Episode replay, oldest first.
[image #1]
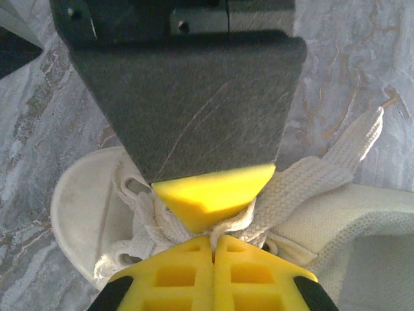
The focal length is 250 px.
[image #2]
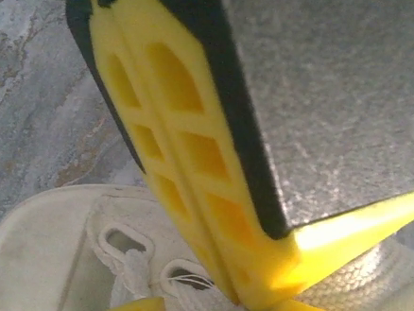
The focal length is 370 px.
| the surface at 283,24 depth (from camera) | 0.036 m |
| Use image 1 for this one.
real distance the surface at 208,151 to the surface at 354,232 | 0.069 m |
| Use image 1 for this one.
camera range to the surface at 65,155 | 0.219 m |
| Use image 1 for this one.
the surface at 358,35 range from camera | 0.175 m |
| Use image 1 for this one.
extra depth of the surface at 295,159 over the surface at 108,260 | 0.034 m |
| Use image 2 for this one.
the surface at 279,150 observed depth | 0.040 m |
